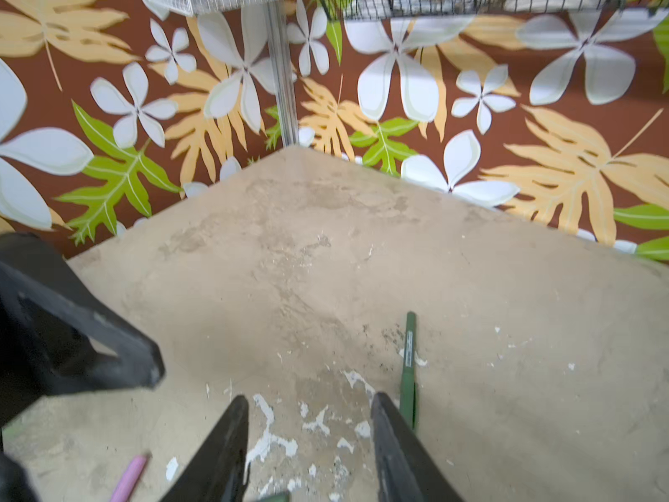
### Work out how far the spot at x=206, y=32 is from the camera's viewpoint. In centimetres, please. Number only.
56.6

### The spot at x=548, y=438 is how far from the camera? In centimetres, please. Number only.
28.0

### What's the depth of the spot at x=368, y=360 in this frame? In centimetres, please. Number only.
33.6

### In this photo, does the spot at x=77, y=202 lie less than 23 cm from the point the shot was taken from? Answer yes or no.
No.

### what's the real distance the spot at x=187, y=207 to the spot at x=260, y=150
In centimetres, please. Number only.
28.8

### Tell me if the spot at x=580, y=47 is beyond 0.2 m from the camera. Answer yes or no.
Yes.

